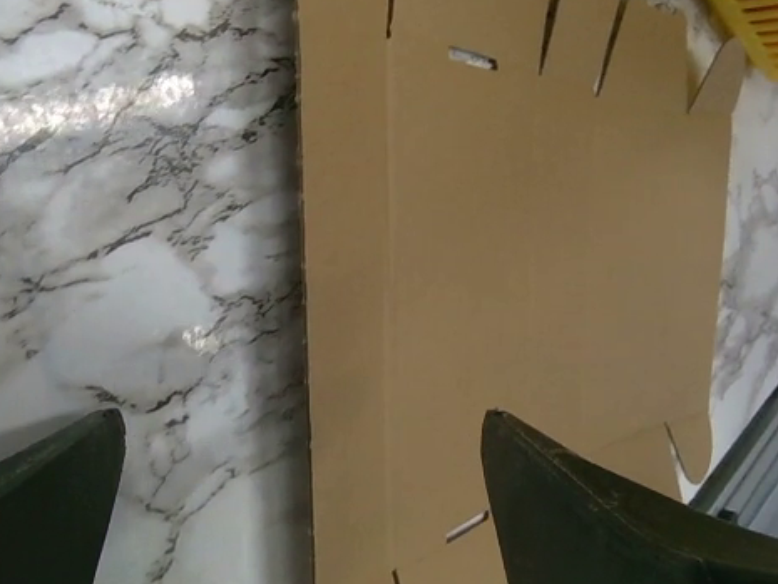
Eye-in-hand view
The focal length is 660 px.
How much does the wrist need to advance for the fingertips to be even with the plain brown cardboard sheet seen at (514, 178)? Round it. 13 centimeters
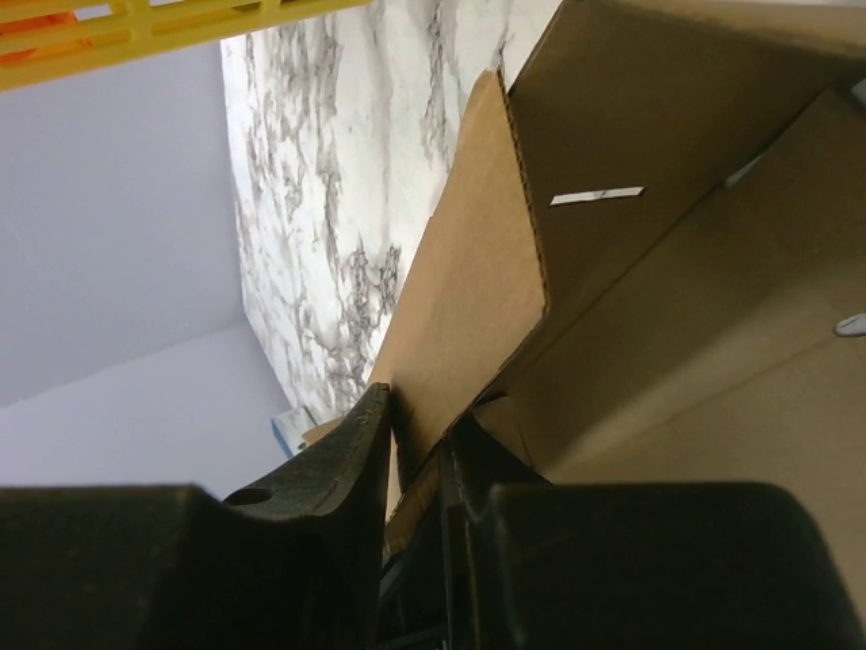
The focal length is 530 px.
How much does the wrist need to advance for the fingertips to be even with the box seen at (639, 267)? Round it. 5 centimeters
